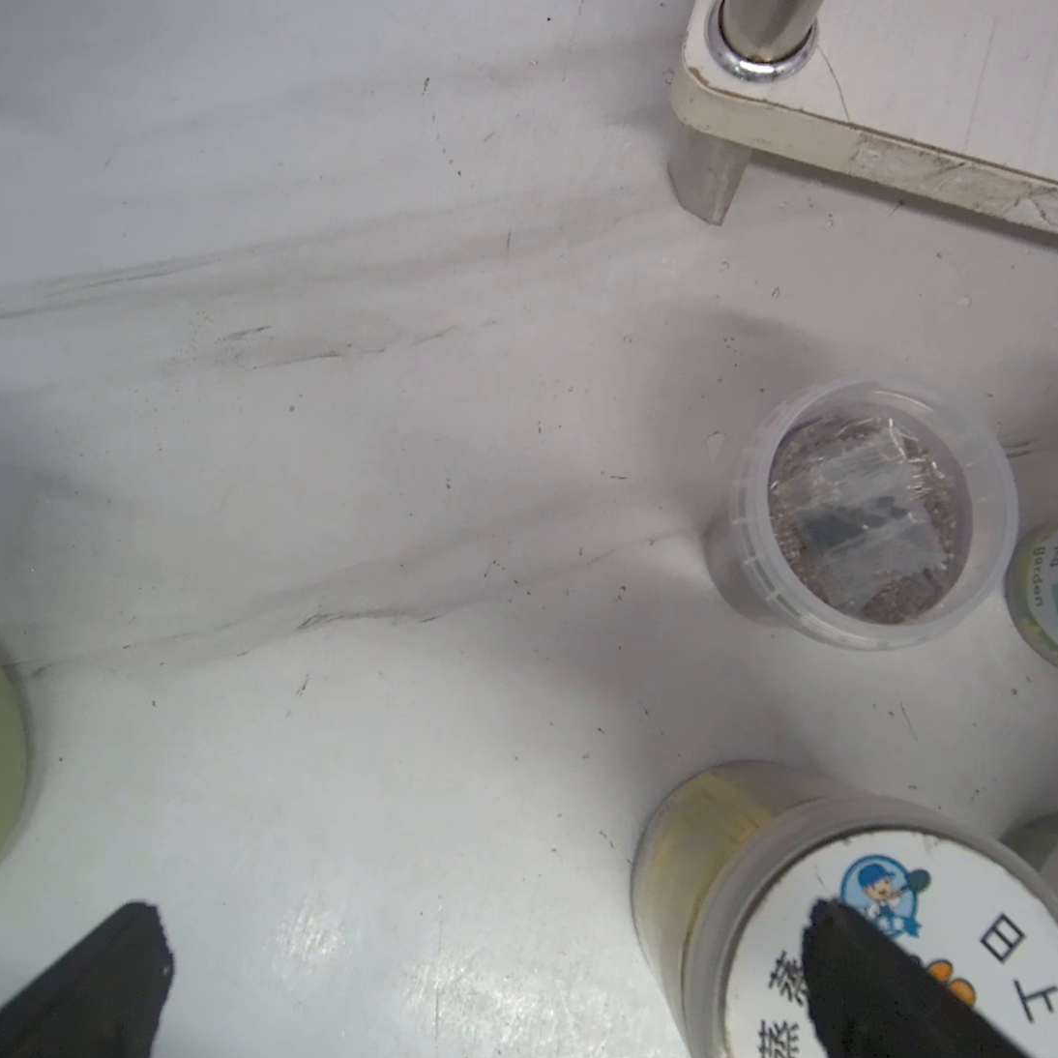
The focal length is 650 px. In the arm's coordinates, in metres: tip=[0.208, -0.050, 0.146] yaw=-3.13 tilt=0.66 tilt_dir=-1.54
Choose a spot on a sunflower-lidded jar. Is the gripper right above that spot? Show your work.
Sunflower-lidded jar: pixel (1016, 954)
Going straight down, the gripper lands at: (499, 804)
Error right in the picture: about 0.108 m
Error up in the picture: about -0.017 m
Picture right, in the arm's axes = (cos(yaw), sin(yaw)) = (cos(-3.13), sin(-3.13)) = (-1.000, -0.012)
Picture up, in the arm's axes = (-sin(yaw), cos(yaw)) = (0.012, -1.000)
Move = error right * picture right + error up * picture up = 0.108 * (-1.000, -0.012) + (-0.017) * (0.012, -1.000) = (-0.108, 0.016) m
Target = tip + move = (0.208, -0.050) + (-0.108, 0.016) = (0.100, -0.034) m
Length of the move = sqrt((-0.108)^2 + 0.016^2) = 0.109 m
Lined up (within 0.02 m)? 0.109 >= 0.02, so no
